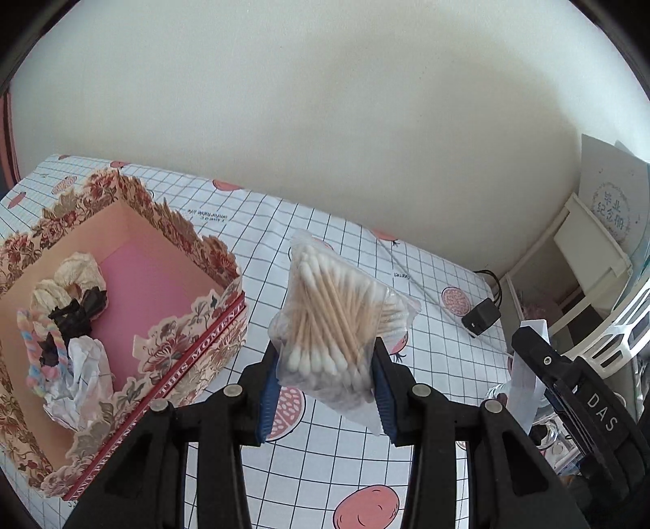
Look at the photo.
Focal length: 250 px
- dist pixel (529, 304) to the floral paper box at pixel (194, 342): 70.0 cm
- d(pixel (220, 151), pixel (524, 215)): 64.5 cm
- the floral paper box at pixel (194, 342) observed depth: 14.1 cm
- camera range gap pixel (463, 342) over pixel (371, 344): 21.9 cm
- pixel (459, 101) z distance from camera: 28.3 cm
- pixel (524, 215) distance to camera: 39.2 cm
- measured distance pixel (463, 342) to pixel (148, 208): 44.1 cm
